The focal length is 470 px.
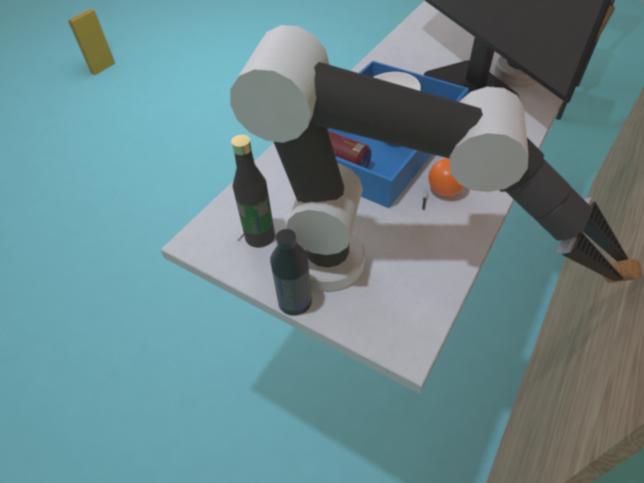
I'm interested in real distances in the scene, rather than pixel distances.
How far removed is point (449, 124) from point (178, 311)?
1.473 m

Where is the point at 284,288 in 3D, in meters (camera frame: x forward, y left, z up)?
(0.745, 0.059, -0.075)

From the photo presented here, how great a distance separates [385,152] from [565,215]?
0.481m

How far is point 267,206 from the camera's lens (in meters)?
0.846

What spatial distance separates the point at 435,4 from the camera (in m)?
1.260

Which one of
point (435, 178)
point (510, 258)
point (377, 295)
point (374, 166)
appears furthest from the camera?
point (510, 258)

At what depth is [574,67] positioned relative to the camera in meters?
0.912

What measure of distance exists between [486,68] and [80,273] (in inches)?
68.00

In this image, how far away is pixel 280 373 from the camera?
5.407 ft

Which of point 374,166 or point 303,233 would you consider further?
point 374,166

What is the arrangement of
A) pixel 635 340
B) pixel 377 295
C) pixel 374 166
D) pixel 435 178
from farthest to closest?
pixel 374 166 > pixel 435 178 > pixel 377 295 > pixel 635 340

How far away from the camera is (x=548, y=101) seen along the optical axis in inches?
46.81

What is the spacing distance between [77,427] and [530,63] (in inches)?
66.46

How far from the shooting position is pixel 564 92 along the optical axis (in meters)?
0.953

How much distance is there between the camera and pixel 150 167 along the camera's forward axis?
7.905 ft

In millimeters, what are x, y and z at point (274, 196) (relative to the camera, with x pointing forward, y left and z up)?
(999, 102, 97)

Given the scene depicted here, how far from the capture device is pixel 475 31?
114.5cm

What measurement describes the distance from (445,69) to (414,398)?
1.035m

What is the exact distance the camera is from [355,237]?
0.868m

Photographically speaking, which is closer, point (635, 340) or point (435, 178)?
point (635, 340)

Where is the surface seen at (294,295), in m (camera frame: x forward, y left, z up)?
(0.756, 0.045, -0.086)

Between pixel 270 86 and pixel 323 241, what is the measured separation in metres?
0.274

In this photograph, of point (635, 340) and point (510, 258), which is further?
point (510, 258)
